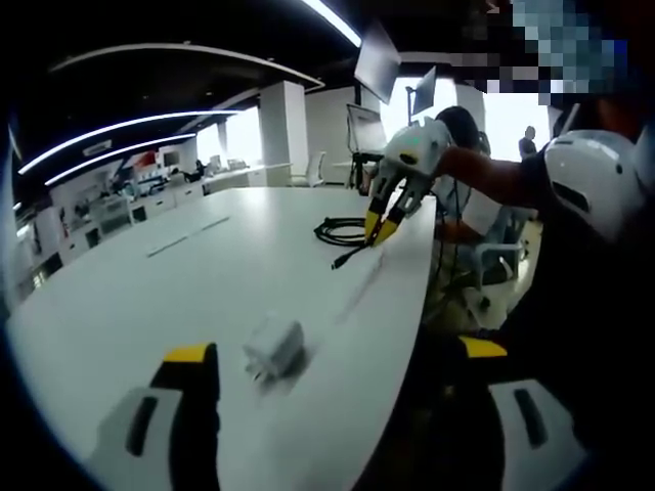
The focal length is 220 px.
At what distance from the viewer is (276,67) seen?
2787mm

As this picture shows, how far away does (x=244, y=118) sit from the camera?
477.2 cm

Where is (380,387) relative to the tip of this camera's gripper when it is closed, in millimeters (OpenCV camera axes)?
(41, 65, 22)

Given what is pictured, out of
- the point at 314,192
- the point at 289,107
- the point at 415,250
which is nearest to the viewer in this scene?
the point at 415,250

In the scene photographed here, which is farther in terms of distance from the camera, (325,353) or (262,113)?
(262,113)

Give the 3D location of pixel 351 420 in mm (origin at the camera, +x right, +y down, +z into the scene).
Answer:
(14, 130, 121)

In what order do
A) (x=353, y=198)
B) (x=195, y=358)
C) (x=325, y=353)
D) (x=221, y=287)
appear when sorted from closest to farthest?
(x=195, y=358) → (x=325, y=353) → (x=221, y=287) → (x=353, y=198)

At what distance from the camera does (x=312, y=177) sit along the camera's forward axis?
3.18 m

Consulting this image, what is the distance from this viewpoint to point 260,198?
32.84 inches

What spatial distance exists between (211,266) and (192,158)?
24.495 feet

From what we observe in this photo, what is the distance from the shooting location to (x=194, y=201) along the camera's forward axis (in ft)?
3.28

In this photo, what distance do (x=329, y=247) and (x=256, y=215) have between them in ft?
1.08

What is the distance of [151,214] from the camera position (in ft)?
5.39

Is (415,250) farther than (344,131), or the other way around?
(344,131)

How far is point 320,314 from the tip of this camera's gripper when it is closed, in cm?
11.4

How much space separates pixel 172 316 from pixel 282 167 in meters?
3.91

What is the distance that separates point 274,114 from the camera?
3799mm

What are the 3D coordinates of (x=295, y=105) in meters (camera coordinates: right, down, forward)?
(-0.805, -2.970, 3.865)

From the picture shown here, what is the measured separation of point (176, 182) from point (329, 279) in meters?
3.56

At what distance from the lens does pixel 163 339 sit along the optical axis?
0.599ft

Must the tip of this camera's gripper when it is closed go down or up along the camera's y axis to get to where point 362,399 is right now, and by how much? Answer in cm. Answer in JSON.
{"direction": "down", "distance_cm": 7.0}

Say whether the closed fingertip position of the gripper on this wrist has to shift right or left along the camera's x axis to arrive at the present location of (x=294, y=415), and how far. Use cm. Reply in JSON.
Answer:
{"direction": "left", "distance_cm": 2.7}

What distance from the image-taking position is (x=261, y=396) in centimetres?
14.0

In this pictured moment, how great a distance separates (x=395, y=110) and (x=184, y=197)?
4.24 metres

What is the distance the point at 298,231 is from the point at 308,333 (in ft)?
0.96

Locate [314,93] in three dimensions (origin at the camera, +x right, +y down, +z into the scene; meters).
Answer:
(-0.454, -3.746, 4.373)

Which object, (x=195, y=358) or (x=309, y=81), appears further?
(x=309, y=81)
